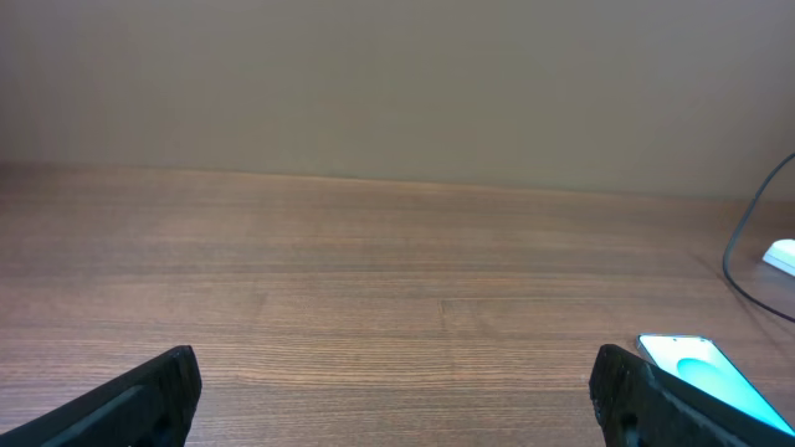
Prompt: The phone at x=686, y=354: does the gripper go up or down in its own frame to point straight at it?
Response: Move down.

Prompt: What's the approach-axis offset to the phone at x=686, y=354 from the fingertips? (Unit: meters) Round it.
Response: The phone at x=686, y=354 is 0.19 m ahead.

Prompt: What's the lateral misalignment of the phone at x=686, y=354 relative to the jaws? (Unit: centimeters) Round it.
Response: Approximately 25 cm right.

